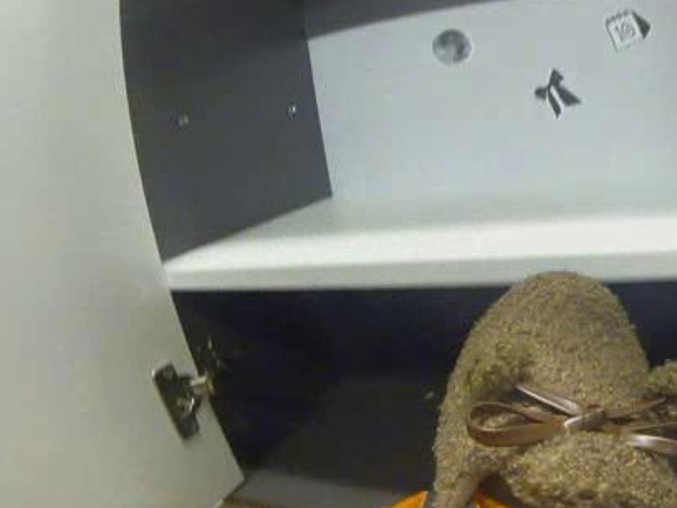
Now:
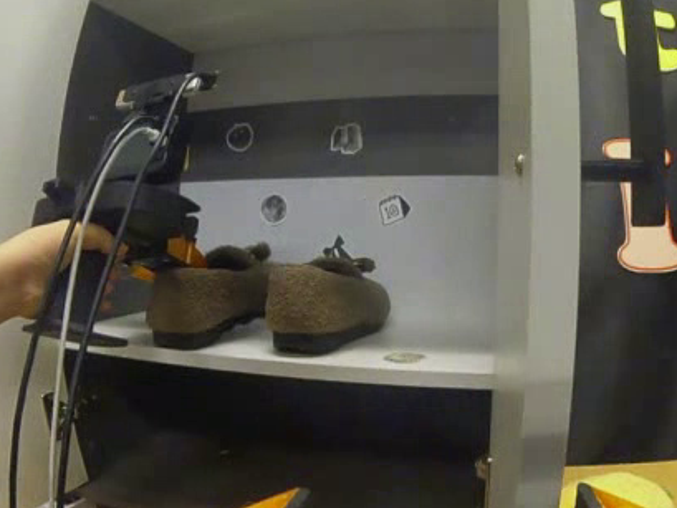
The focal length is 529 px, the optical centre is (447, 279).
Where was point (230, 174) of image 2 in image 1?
[379, 15]
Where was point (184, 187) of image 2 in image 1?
[313, 43]
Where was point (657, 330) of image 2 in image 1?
out of view
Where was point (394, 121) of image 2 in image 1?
out of view
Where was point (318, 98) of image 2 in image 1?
out of view
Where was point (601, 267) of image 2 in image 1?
out of view
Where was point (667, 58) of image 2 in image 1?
out of view
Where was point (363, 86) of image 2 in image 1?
out of view
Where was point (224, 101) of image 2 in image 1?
out of view
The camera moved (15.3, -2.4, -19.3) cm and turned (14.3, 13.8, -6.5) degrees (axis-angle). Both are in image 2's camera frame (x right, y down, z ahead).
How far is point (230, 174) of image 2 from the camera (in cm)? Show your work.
Match in image 1: (379, 15)
Lens distortion: too large to triangulate
Depth ≈ 72.0 cm
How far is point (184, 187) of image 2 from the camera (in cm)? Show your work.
Match in image 1: (313, 43)
Lens distortion: too large to triangulate
Depth ≈ 72.9 cm
